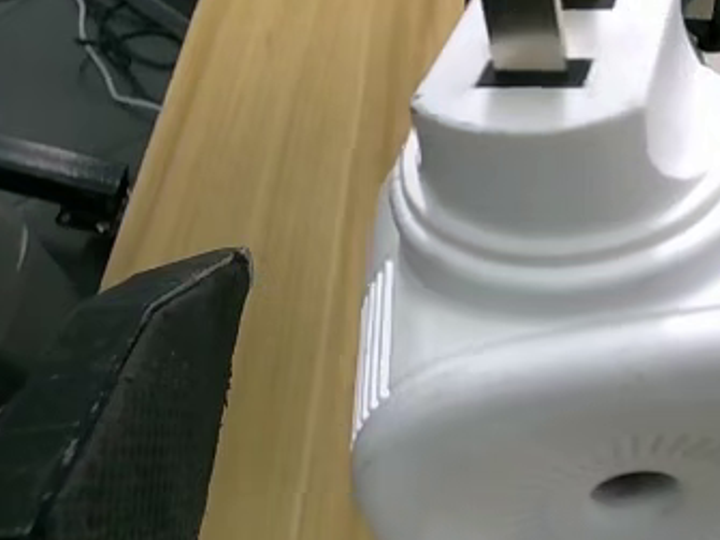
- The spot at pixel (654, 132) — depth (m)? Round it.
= 0.06
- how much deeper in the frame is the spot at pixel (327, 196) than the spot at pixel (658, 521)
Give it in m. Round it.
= 0.33
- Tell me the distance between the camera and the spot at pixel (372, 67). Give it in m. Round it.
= 0.47
